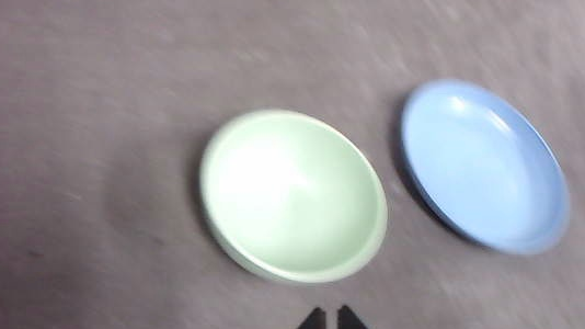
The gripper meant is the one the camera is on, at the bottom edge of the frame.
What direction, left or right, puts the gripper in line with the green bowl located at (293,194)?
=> Left.
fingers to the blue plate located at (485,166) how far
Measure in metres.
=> It's 0.446 metres.
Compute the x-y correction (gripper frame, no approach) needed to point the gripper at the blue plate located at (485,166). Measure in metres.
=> Move 0.163 metres right and 0.079 metres down.
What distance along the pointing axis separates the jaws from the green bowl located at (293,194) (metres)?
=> 0.272 metres in the pointing direction.
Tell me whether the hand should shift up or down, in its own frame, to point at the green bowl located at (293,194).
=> Move the gripper down.
